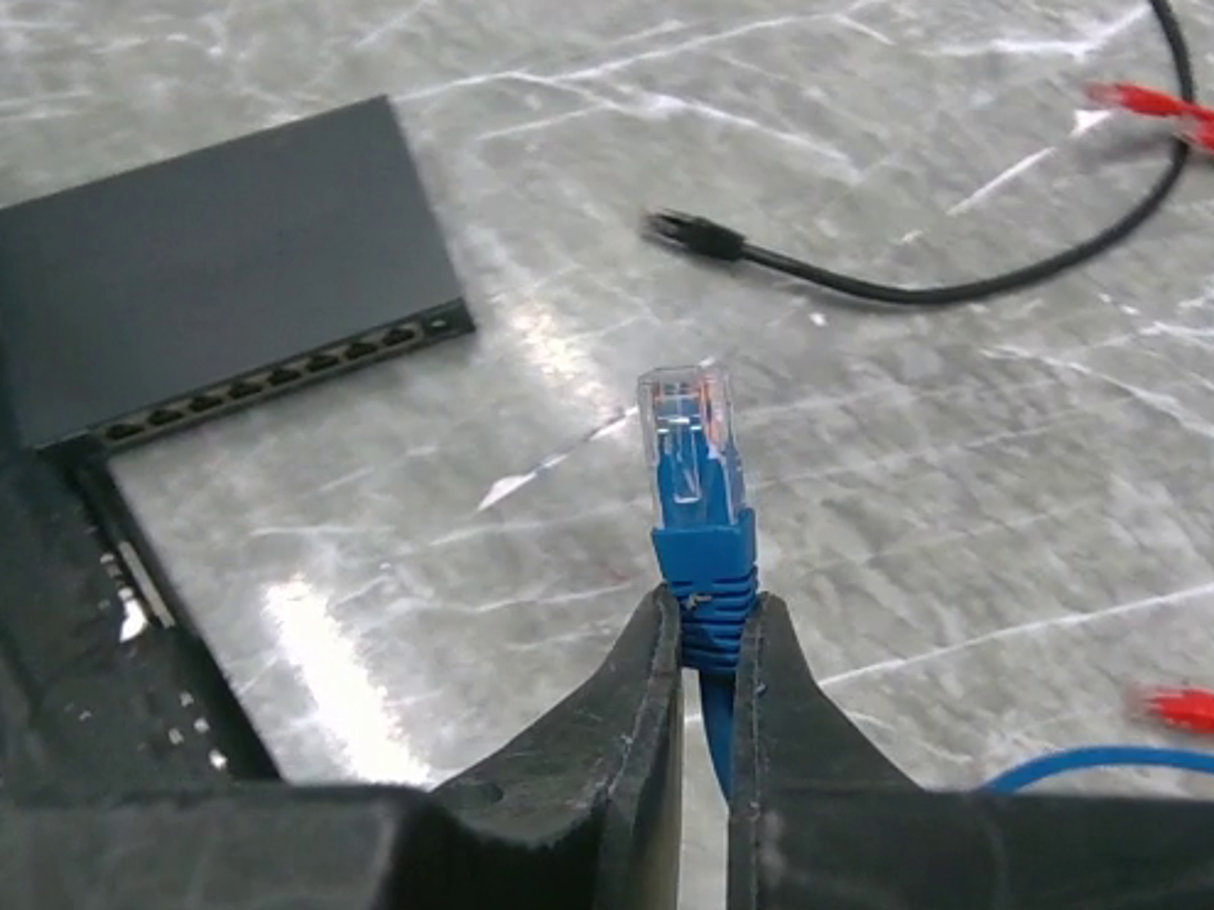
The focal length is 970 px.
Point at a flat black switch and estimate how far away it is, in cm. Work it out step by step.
Location: (204, 266)
Endpoints: (3, 347), (433, 217)
Span in pixels = √((433 - 3)² + (347 - 217)²) = 449 px
Actual span ≈ 15.8 cm
Distance from the camera = focal length × actual span / span in pixels = 970 × 15.8 / 449 = 34.1 cm
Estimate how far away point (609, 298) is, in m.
0.39
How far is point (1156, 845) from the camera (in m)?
0.03
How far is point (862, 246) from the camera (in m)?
0.40
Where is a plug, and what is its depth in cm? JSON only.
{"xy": [692, 474], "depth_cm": 13.3}
